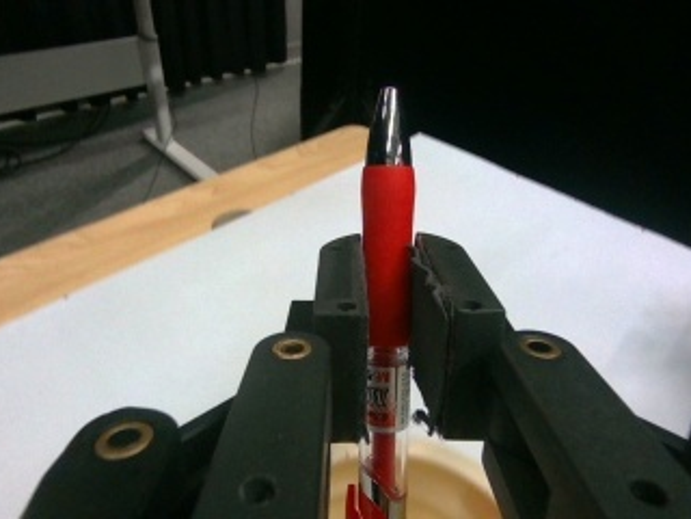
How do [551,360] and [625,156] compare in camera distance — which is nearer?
[551,360]

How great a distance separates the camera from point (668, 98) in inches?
27.46

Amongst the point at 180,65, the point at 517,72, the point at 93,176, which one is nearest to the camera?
the point at 517,72

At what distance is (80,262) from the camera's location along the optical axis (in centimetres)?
36.5

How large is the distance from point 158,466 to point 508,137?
0.999 m

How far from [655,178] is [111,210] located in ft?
4.663

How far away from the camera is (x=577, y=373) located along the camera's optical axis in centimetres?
6.6

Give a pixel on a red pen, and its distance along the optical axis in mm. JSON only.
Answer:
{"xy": [387, 269], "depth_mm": 95}

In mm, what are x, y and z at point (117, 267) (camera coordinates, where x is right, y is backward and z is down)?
(-178, -364, 6)

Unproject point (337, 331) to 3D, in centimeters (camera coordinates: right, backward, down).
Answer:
(-0.1, -7.4, 1.1)

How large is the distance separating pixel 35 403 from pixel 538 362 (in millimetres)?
272

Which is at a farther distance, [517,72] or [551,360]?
[517,72]

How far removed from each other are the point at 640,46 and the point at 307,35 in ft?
3.100

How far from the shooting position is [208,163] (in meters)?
1.730

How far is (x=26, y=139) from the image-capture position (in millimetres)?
1758

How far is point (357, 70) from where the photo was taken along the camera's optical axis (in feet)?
4.327

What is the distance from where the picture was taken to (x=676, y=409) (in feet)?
0.910

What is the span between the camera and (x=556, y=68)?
2.697 ft
